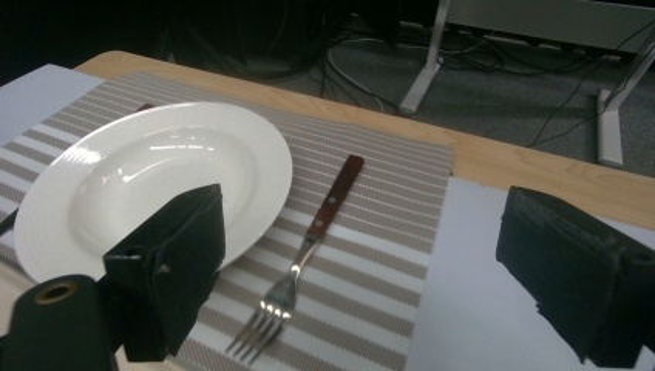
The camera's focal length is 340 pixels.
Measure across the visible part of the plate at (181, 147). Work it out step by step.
Actual size ≈ 21.1 cm
Edges: (22, 202), (291, 176)
Apparent size = sqrt((291 - 22)^2 + (202 - 176)^2) = 270 px
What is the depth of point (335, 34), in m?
1.92
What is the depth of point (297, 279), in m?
0.25
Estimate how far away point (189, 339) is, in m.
0.22
